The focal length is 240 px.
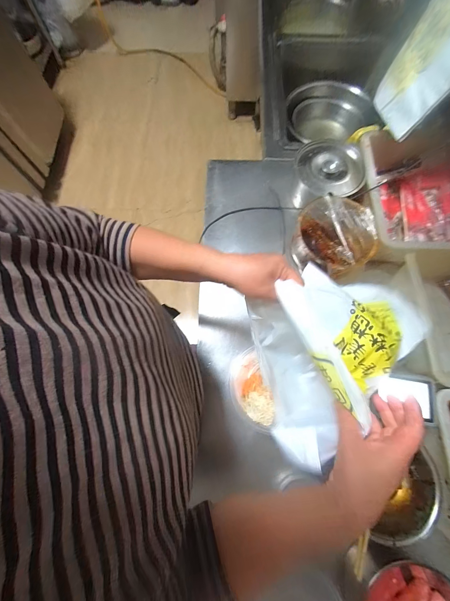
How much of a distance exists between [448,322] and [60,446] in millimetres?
762

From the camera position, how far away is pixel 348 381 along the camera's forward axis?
0.272 m

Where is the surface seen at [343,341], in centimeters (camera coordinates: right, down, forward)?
(13.9, 4.8, 28.4)

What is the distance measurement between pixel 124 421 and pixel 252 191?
0.652m

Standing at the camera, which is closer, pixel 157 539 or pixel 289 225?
pixel 157 539

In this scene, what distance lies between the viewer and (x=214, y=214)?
66.1 centimetres

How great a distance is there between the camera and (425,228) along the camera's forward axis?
0.620m

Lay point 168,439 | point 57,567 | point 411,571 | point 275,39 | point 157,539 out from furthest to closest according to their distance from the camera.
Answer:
point 275,39
point 411,571
point 168,439
point 157,539
point 57,567

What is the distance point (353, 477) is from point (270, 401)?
20.5 centimetres

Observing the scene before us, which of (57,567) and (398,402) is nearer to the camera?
(57,567)

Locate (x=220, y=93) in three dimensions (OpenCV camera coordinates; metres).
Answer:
(-0.041, -1.858, 2.169)

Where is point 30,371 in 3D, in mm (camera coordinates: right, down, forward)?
(-134, 49, 166)

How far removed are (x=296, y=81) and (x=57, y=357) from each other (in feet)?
4.893

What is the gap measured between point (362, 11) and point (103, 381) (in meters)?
1.625

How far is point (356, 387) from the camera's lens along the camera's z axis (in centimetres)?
26.8

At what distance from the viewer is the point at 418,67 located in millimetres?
454

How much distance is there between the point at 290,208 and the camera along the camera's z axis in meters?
0.661

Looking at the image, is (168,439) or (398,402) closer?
(168,439)

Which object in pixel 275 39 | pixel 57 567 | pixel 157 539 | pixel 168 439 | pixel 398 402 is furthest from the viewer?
pixel 275 39

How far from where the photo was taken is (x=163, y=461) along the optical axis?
23.7 cm

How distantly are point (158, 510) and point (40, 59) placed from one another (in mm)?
2932

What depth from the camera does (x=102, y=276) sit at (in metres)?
0.264

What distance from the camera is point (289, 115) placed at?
1.042 m
